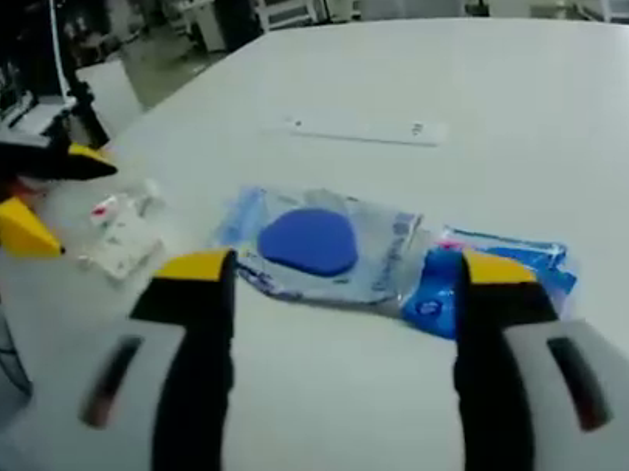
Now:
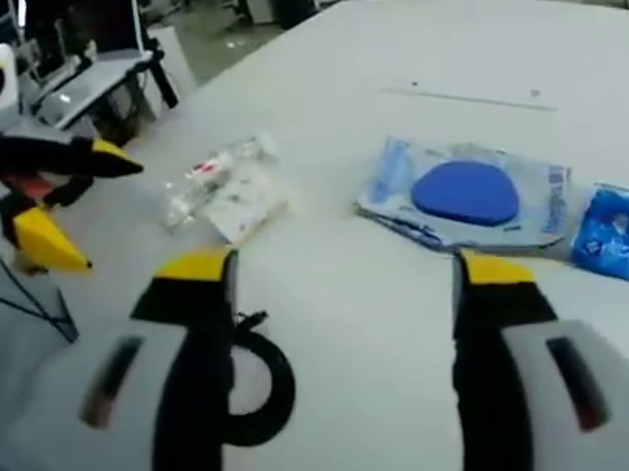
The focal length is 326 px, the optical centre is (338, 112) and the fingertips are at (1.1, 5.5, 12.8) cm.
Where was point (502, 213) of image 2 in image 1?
[335, 264]
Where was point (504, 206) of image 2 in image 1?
[339, 258]
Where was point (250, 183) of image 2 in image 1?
[123, 227]
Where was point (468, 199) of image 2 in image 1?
[306, 248]
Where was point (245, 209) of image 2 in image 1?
[120, 249]
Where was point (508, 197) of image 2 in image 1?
[346, 248]
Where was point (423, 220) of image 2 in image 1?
[262, 267]
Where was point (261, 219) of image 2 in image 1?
[140, 256]
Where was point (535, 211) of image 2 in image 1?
[369, 265]
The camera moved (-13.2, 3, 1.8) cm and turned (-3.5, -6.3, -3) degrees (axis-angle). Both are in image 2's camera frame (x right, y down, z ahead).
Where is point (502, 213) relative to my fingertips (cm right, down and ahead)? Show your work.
Match in image 1: (335, 264)
Lens distortion: too large to triangulate
Depth by eye ~ 26.6 cm
Right of the camera ~ 15.2 cm
Down from the camera ~ 9.3 cm
From the fingertips = (right, down, depth) - fingertips = (15.2, 9.3, 26.6) - (1.1, 5.5, 12.8) = (14.1, 3.8, 13.8) cm
Between the fingers? no
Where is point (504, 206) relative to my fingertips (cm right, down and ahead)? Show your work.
Match in image 1: (339, 258)
Lens distortion: too large to triangulate
Depth by eye ~ 27.1 cm
Right of the camera ~ 15.6 cm
Down from the camera ~ 8.9 cm
From the fingertips = (right, down, depth) - fingertips = (15.6, 8.9, 27.1) - (1.1, 5.5, 12.8) = (14.5, 3.4, 14.3) cm
Between the fingers? no
